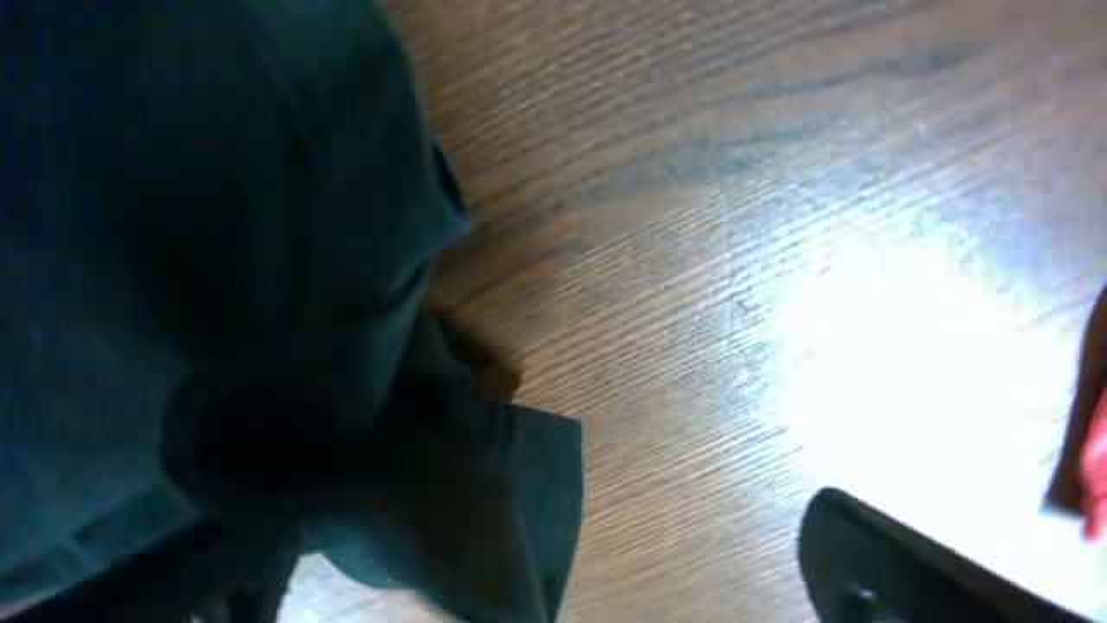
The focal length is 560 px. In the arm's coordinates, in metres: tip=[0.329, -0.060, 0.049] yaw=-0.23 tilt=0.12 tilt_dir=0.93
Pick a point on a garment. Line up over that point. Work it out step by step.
Garment: at (166, 158)
Where the gripper would land: (542, 438)
Offset right in the image ~ -0.072 m
Offset up in the image ~ 0.057 m
Image right, in the arm's axes = (cos(yaw), sin(yaw)) = (cos(-0.23), sin(-0.23)) = (0.974, -0.228)
Image up, in the arm's axes = (-sin(yaw), cos(yaw)) = (0.228, 0.974)
Move = offset right * image right + offset up * image up = -0.072 * (0.974, -0.228) + 0.057 * (0.228, 0.974) = (-0.057, 0.072) m
Target = tip + move = (0.329, -0.060) + (-0.057, 0.072) = (0.272, 0.012) m
Length of the move = sqrt((-0.057)**2 + 0.072**2) = 0.092 m
Lined up before moving (within 0.02 m)? 0.092 >= 0.02, so no
